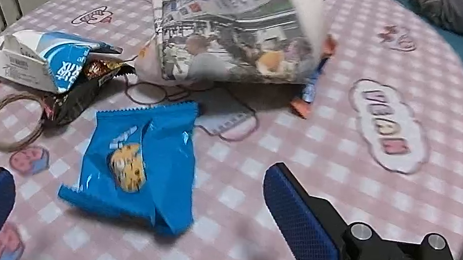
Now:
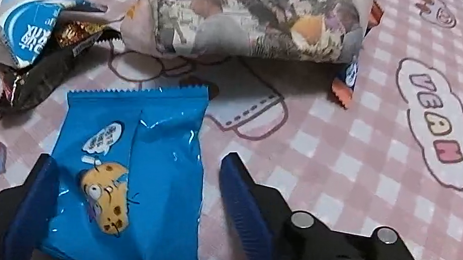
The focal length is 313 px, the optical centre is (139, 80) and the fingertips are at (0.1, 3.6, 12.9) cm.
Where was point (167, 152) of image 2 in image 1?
[171, 145]
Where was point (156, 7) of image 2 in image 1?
[161, 49]
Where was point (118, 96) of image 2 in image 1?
[134, 113]
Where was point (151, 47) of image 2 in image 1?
[158, 77]
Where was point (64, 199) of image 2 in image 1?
[95, 179]
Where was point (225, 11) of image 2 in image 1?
[209, 50]
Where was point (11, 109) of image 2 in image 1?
[52, 123]
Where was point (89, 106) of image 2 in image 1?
[112, 122]
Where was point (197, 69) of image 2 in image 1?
[191, 94]
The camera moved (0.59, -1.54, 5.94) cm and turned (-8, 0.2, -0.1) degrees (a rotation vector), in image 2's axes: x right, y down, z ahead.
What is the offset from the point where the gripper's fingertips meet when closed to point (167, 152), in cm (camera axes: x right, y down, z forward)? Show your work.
Same point in image 1: (171, 145)
Lens distortion: small
Corrected for the turn = (171, 145) rotated by (8, -0.2, 0.1) degrees = (169, 100)
Disparity in y = 100 - 152 = -52 px
Pixels from centre = 100 - 80 = 20 px
Depth = (focal length * move down - pixels from centre * move ahead) / disparity = (313 * (-1.54) - 20 * 5.94) / (-52) = (-482.02 - 118.8) / (-52) = -600.82 / (-52) = 11.6 cm
Right of the camera = (x - centre x) * depth / focal length = (167 - 139) * 11.6 / 313 = 1.0 cm
Down from the camera = (y - centre y) * depth / focal length = (152 - 80) * 11.6 / 313 = 2.7 cm
From the fingertips = (right, down, depth) - fingertips = (1.0, 2.7, 11.6) - (0.1, 3.6, 12.9) = (0.9, -0.9, -1.3) cm
Between the fingers? maybe
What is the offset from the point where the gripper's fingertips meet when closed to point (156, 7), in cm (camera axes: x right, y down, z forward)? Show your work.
Same point in image 1: (161, 49)
Lens distortion: small
Corrected for the turn = (161, 49) rotated by (8, -0.2, 0.1) degrees = (161, 4)
Disparity in x = 161 - 156 = 5 px, too small to triangulate
Depth ~ 13.8 cm
Right of the camera = (x - centre x) * depth / focal length = (156 - 139) * 13.8 / 313 = 0.7 cm
Down from the camera = (y - centre y) * depth / focal length = (7 - 80) * 13.8 / 313 = -3.2 cm
From the fingertips = (right, down, depth) - fingertips = (0.7, -3.2, 13.8) - (0.1, 3.6, 12.9) = (0.6, -6.8, 0.9) cm
Between the fingers? no
